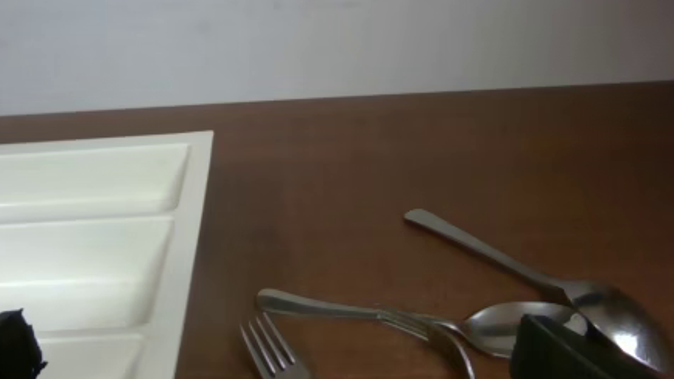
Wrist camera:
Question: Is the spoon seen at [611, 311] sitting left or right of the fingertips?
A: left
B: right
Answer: B

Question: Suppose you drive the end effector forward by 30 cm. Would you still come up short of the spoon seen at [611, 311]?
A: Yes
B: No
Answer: B

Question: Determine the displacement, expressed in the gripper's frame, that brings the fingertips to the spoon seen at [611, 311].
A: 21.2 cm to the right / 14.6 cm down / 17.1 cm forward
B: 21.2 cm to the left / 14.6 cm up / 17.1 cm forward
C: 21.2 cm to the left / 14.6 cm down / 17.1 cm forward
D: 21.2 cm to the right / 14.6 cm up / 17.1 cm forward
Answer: A

